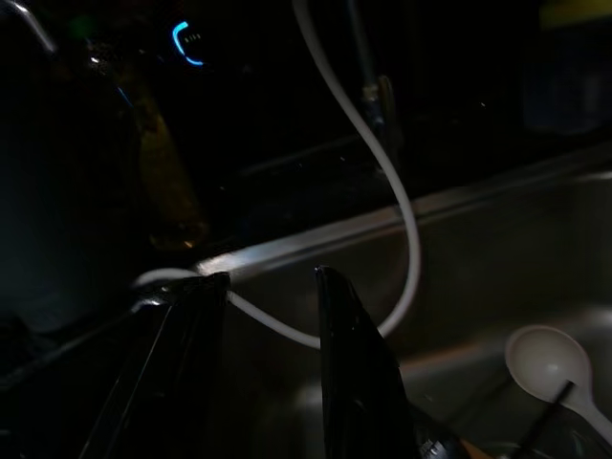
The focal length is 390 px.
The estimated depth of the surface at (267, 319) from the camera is 0.394 m.
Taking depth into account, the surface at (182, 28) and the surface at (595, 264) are 0.516 m apart.
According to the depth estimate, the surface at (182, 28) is 0.417 m from the camera.
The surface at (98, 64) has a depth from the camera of 0.392 m.
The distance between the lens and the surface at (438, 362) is 0.450 m.
